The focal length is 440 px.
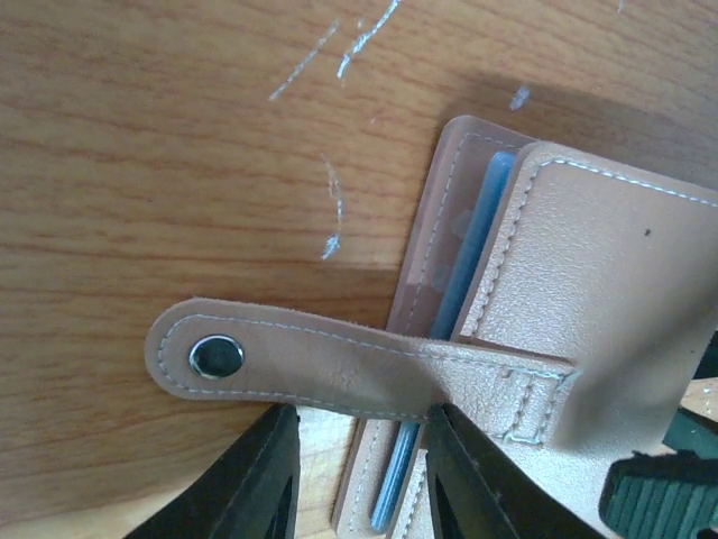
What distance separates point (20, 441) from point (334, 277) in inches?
2.51

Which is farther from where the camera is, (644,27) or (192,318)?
(644,27)

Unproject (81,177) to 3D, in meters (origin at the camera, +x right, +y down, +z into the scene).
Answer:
(-0.044, -0.015, 0.070)

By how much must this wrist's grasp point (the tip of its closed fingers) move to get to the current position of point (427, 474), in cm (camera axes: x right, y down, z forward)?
(1.5, 1.1, 0.3)

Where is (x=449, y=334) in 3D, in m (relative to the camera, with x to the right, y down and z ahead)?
(0.021, 0.014, 0.097)

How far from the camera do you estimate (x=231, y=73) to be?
0.074 meters

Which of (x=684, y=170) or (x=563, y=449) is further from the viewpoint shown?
(x=684, y=170)

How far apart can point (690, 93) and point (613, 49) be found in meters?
0.033

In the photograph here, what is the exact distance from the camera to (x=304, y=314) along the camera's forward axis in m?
0.085

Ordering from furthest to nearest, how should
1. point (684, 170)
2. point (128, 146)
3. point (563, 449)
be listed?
point (684, 170) → point (563, 449) → point (128, 146)

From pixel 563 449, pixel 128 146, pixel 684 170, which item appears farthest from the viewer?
pixel 684 170

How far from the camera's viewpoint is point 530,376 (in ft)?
0.303

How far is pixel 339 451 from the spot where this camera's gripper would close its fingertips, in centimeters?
1.4

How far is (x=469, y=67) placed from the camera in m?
0.091

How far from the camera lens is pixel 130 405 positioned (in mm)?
82

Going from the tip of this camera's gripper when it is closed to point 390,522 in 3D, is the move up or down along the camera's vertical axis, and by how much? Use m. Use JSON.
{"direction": "down", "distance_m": 0.027}

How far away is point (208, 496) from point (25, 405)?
43 mm

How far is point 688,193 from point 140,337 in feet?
0.358

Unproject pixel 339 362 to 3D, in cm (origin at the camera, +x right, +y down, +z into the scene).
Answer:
(-0.3, 1.8, 8.7)

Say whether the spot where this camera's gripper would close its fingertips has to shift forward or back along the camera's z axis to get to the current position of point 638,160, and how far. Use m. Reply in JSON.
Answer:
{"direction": "forward", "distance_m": 0.023}

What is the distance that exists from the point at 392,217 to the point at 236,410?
0.170 feet

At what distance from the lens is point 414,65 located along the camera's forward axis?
86mm

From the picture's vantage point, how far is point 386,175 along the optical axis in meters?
0.090

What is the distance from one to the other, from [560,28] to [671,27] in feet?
0.120

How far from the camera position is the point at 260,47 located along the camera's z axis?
7.5 centimetres

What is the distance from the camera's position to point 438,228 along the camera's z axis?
9.4 centimetres

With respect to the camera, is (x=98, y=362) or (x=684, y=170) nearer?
(x=98, y=362)
